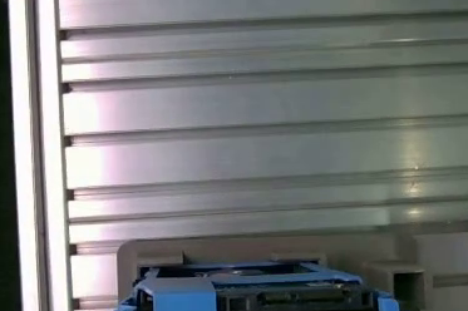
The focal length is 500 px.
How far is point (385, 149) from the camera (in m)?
0.369
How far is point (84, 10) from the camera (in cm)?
36.8
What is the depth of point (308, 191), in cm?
36.7
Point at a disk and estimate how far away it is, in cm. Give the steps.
Pixel: (254, 309)
Edges: (117, 310), (392, 300)
Size in the image = sqrt((392 - 117)^2 + (310 - 300)^2) = 275 px
True size: about 11.2 cm
Distance = focal length * true size / size in the image = 500 * 11.2 / 275 = 20.4 cm
